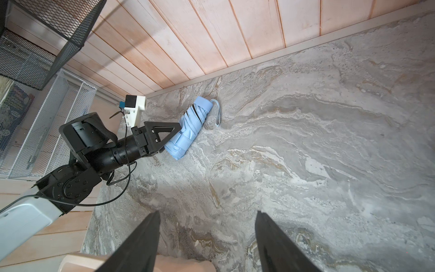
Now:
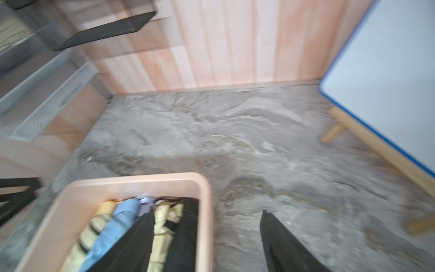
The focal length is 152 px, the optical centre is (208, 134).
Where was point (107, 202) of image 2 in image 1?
hidden
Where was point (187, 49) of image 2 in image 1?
[173, 29]
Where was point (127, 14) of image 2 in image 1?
[88, 12]
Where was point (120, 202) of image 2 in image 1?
hidden
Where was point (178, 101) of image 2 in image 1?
[183, 101]
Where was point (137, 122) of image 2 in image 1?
hidden
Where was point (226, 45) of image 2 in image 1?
[223, 3]
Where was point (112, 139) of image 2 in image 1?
hidden
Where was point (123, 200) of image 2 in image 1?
hidden
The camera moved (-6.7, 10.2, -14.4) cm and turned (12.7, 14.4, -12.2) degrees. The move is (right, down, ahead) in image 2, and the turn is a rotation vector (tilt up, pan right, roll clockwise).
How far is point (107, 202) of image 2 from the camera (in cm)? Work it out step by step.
Match in image 1: hidden, so can't triangulate
Estimated depth ≈ 34.0 cm
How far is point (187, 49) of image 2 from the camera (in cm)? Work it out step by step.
Match in image 1: (173, 29)
Lens distortion: small, but non-square pixels can throw off triangulation
Estimated depth ≈ 54.5 cm
